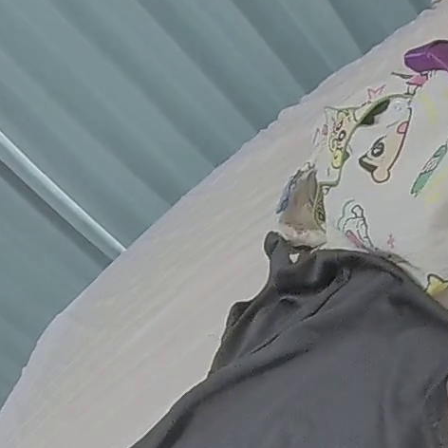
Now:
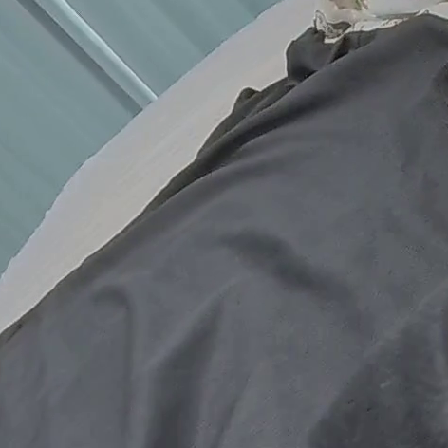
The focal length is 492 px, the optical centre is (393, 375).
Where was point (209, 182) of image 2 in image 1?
[204, 441]
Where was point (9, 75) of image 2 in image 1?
out of view
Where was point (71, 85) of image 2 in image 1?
[39, 237]
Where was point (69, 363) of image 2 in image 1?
out of view
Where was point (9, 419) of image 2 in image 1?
out of view
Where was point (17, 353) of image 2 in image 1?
out of view
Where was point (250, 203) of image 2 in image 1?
out of view
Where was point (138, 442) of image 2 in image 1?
out of view
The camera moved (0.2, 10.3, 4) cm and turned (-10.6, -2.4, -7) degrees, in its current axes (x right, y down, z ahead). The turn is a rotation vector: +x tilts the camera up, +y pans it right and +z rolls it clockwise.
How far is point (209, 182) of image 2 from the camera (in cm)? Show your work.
In image 1: (204, 441)
Lens distortion: too large to triangulate
Estimated depth: about 32.5 cm
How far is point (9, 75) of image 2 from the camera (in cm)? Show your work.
In image 1: out of view, so can't triangulate
Estimated depth: about 130.3 cm
